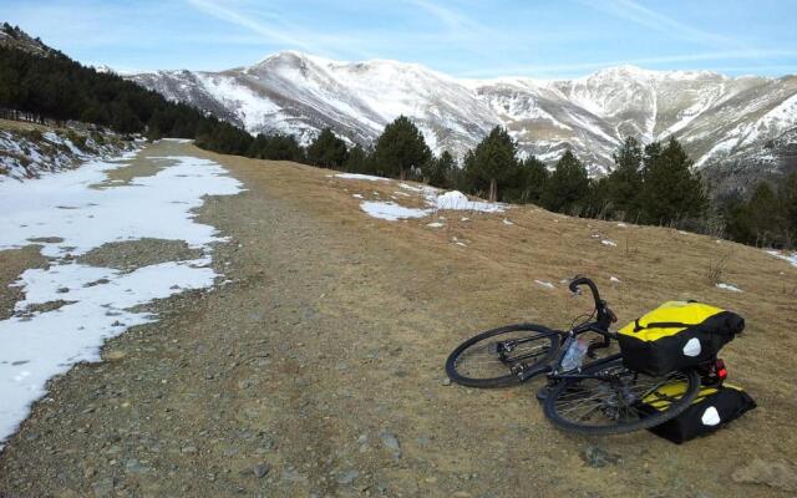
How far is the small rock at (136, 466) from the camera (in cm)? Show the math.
Endpoints: (124, 465), (149, 467)
Physical size ≈ 20.7 cm
Size in the image = √((149 - 124)² + (467 - 465)²) = 25 px
Focal length ≈ 520 px
Depth = focal length · physical size / size in the image = 520 · 20.7 / 25 = 430.6 cm
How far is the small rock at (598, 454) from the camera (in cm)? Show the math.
Endpoints: (583, 448), (618, 464)
Physical size ≈ 32.9 cm
Size in the image = √((618 - 583)² + (464 - 448)²) = 38 px
Depth = focal length · physical size / size in the image = 520 · 32.9 / 38 = 450.2 cm
